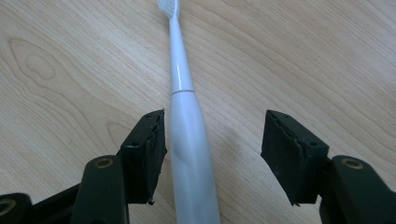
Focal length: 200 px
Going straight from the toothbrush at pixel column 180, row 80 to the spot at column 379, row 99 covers 0.15 m.
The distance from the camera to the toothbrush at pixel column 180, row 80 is 0.13 m.
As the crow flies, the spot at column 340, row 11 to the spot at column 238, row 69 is 0.10 m.
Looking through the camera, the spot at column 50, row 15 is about 0.15 m away.
